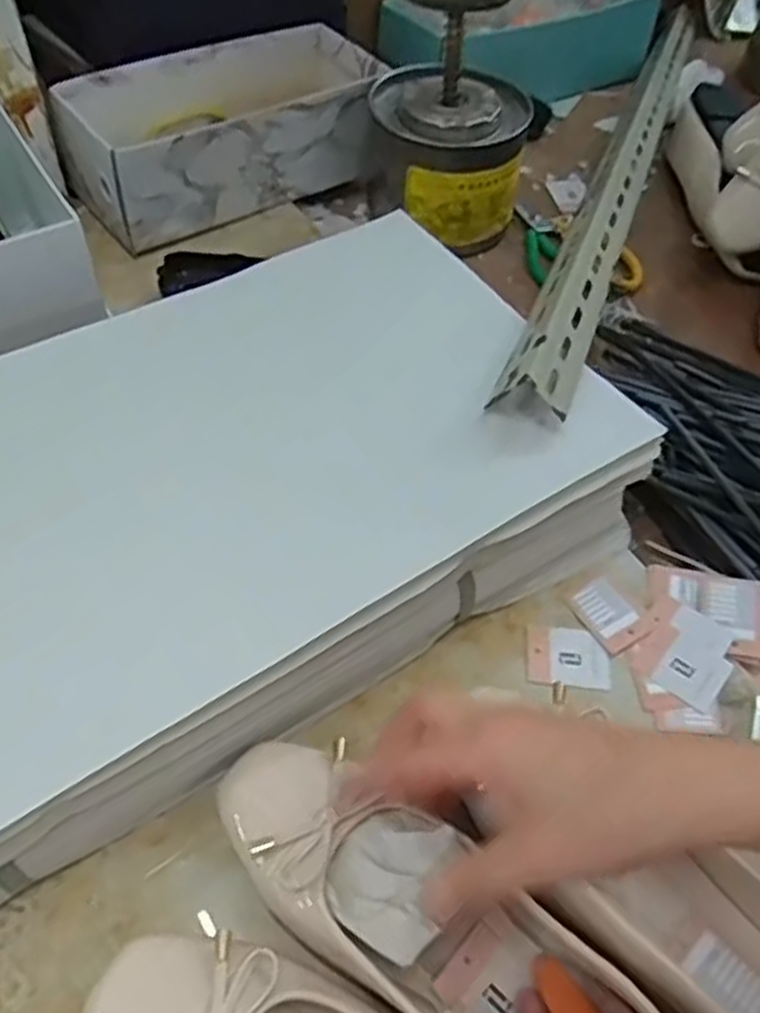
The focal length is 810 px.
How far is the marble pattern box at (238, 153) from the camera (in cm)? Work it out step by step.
Edges: (63, 166), (388, 69)
Actual size ≈ 29.9 cm
Size in pixels = √((388 − 63)² + (166 − 69)²) = 339 px
Depth = focal length × actual size ÷ size in pixels = 810 × 29.9 ÷ 339 = 71.4 cm
